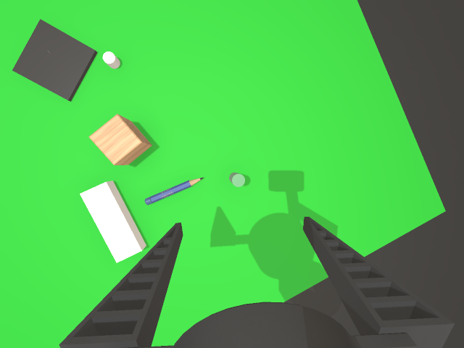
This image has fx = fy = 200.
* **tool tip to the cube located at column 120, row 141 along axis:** 100 millimeters
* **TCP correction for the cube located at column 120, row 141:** left by 142 millimeters; up by 55 millimeters
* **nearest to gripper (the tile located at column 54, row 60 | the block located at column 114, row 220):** the block
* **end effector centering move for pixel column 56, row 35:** left by 238 millimeters; up by 181 millimeters
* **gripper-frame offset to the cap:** left by 166 millimeters; up by 151 millimeters; forward by 161 millimeters
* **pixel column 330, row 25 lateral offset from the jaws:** right by 145 millimeters
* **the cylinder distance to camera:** 257 millimeters
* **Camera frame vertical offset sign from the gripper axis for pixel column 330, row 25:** up
